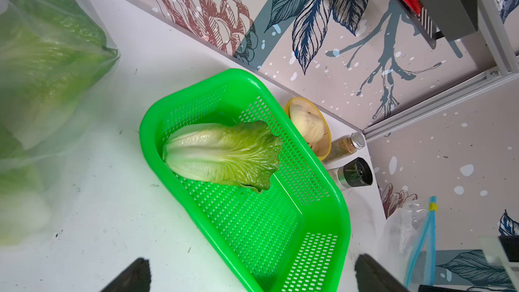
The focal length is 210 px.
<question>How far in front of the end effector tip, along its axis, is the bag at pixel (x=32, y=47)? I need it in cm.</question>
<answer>16.8</answer>
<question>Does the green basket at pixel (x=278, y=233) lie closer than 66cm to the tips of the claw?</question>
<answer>yes</answer>
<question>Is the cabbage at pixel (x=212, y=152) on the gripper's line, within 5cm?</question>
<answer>no</answer>
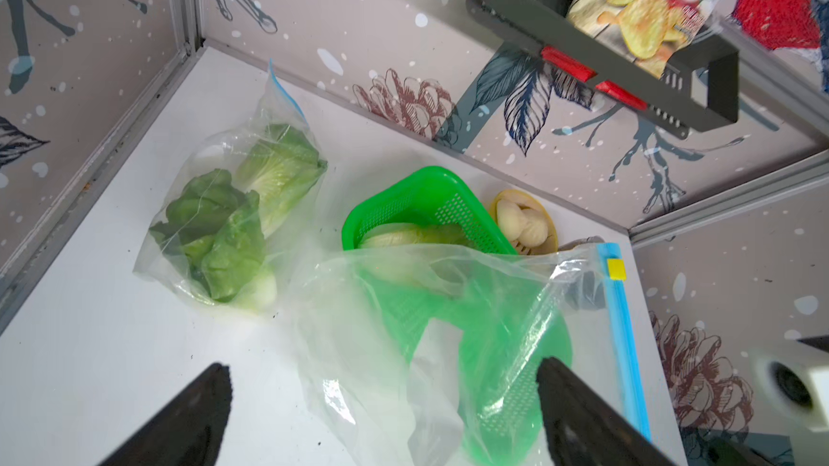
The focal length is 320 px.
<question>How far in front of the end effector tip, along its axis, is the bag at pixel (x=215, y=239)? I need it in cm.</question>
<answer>20.6</answer>
